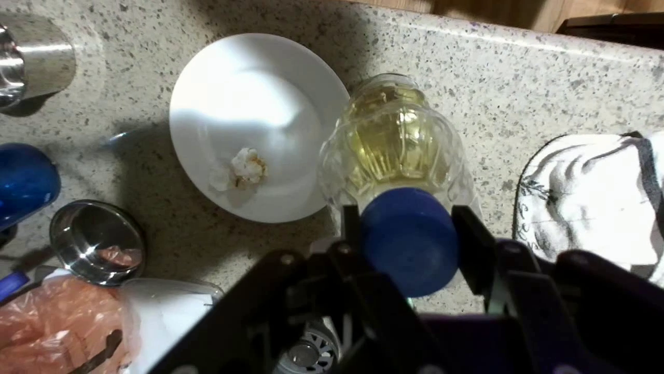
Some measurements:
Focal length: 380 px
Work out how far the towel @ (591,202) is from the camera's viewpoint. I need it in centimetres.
~40.0 cm.

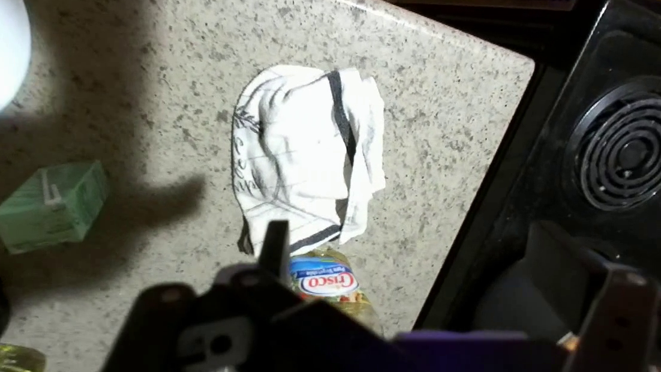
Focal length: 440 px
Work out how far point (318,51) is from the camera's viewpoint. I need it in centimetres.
~47.5 cm.

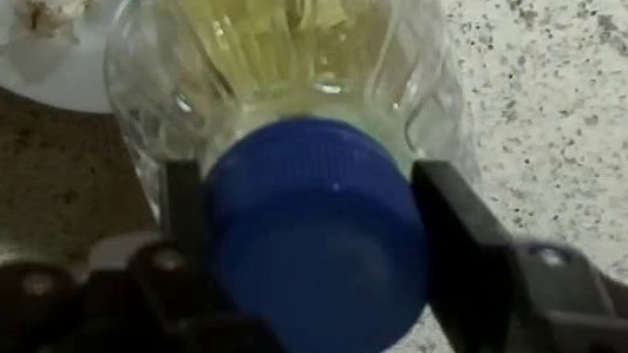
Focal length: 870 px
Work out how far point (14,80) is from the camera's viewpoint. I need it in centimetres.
~44.6 cm.

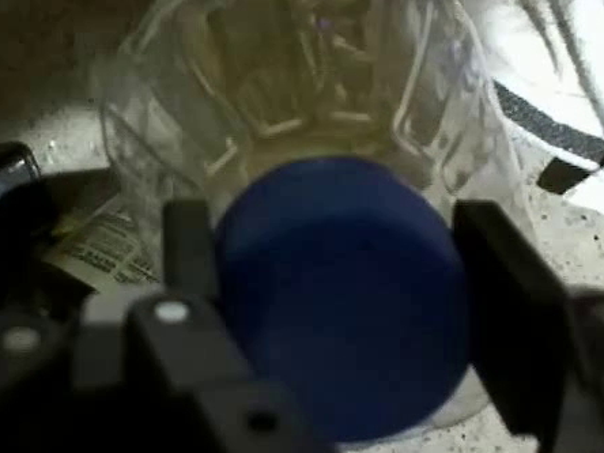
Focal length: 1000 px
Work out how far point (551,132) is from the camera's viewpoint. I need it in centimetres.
~47.0 cm.

